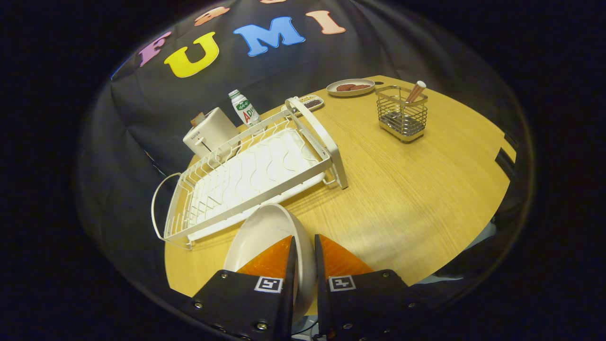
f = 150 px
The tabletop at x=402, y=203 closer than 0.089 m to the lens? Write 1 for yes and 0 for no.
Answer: 0
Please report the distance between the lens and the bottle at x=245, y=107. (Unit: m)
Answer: ~0.400 m
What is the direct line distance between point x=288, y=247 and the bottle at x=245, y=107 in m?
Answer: ~0.453 m
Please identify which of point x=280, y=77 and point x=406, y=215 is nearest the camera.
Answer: Point x=406, y=215
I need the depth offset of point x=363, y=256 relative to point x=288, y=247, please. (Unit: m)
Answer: ~0.037 m
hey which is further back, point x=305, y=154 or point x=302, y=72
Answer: Point x=302, y=72
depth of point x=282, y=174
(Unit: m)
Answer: ~0.299 m
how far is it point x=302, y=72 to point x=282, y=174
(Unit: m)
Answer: ~0.733 m
